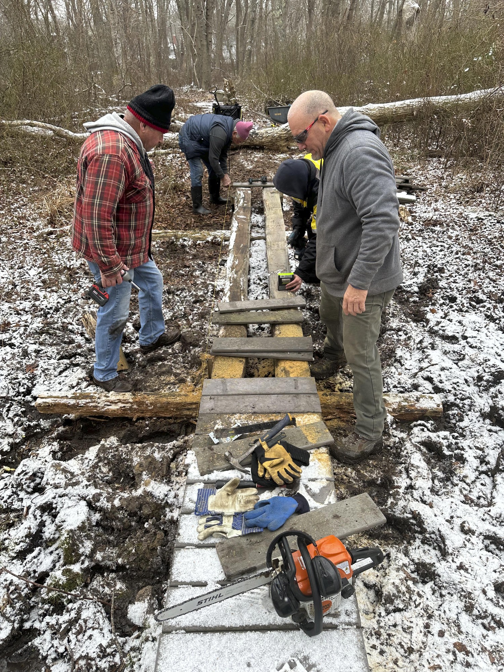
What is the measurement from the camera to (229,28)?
39.4 metres

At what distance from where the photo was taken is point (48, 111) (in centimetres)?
854

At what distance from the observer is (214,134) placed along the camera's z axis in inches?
216

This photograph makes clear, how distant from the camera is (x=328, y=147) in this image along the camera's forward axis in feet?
7.18

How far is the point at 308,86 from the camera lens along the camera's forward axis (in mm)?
10875

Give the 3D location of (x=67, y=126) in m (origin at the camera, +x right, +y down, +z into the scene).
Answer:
(-3.99, -4.53, 8.58)

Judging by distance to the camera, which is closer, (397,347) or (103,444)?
(103,444)

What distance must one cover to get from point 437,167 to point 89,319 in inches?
264

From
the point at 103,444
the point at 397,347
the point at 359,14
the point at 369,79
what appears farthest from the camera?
the point at 359,14

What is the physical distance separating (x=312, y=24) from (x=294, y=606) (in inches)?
675

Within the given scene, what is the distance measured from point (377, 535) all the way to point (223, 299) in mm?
2454

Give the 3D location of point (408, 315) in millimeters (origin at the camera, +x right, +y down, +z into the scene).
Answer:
(1593, -214, 4047)

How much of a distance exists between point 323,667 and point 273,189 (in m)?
6.15

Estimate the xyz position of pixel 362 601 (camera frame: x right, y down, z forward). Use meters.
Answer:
(0.55, 1.33, 1.98)

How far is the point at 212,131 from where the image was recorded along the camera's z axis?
5496 mm

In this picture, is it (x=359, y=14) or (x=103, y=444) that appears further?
(x=359, y=14)

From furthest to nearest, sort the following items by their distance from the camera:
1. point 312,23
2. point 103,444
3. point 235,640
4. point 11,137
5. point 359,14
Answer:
point 312,23
point 359,14
point 11,137
point 103,444
point 235,640

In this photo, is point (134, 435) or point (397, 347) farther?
point (397, 347)

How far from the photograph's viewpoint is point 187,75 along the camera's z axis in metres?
21.8

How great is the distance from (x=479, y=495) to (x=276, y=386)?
4.72 feet

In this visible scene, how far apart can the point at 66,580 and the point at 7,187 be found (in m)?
6.94

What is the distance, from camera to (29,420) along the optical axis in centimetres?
301

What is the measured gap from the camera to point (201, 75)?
61.2 ft
